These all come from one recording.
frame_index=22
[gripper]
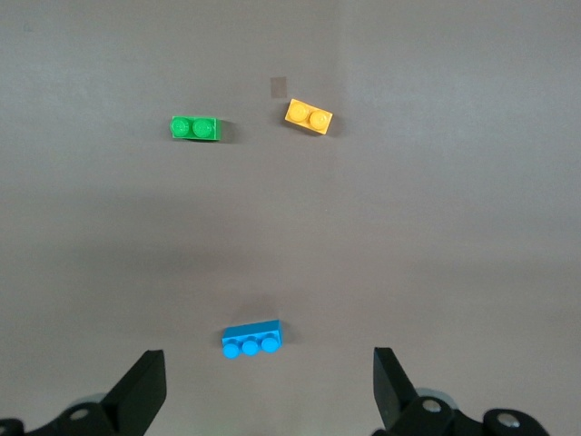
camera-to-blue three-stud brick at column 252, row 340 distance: 56.5 cm
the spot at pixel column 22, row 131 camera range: 53.9 cm
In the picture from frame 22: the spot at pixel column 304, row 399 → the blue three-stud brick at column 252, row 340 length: 17.3 cm
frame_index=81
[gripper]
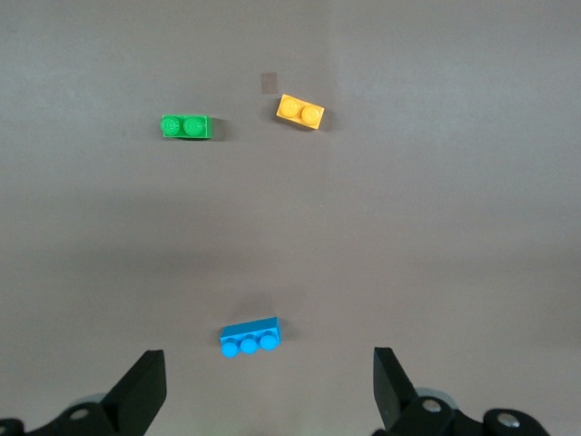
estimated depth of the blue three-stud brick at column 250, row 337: 56.5 cm
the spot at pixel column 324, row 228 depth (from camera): 57.0 cm
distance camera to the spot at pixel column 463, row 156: 54.9 cm
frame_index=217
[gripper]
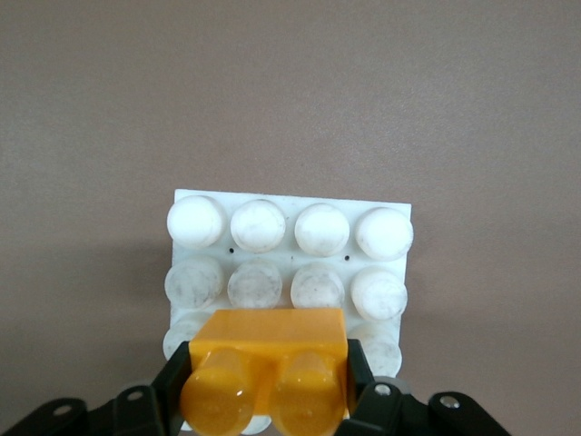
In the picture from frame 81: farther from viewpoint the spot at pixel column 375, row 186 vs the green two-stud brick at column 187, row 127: the spot at pixel column 375, row 186
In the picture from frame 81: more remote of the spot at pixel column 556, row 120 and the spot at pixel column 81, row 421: the spot at pixel column 556, row 120
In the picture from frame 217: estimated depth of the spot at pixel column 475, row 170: 19.0 cm
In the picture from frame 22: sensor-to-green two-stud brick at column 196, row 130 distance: 48.8 cm
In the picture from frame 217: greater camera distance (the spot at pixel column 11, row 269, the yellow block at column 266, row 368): the spot at pixel column 11, row 269
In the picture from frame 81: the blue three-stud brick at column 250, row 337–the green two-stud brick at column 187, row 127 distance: 33.5 cm
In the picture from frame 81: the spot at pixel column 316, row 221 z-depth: 56.7 cm
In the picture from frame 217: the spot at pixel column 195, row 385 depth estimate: 11.9 cm
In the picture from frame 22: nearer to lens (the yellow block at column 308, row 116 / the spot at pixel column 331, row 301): the yellow block at column 308, row 116
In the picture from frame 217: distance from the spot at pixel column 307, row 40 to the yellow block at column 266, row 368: 16.2 cm
